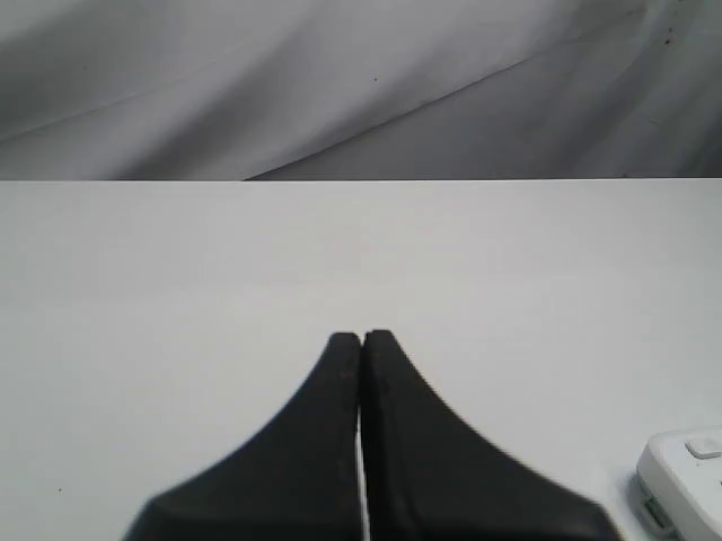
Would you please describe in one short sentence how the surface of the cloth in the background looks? The grey cloth has soft diagonal folds and shadows running across it.
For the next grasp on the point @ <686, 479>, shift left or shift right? Right.
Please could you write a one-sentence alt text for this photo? A dark gripper points over a mostly bare white table, with a white object at the lower right and a grey cloth behind.
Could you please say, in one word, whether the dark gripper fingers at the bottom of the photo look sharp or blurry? Blurry
